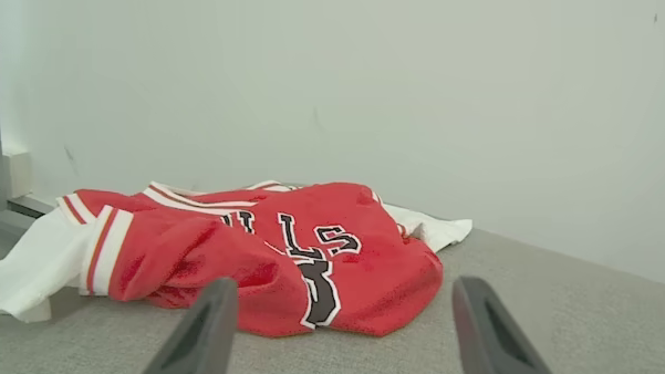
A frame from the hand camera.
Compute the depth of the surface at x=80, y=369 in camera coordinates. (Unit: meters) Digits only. 0.270
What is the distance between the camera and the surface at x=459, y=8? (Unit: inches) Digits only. 26.5
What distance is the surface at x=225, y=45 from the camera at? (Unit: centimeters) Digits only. 79.0
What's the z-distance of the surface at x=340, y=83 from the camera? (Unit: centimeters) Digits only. 74.7
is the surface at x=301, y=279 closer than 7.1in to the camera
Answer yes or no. no
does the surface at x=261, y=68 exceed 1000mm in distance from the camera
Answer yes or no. no
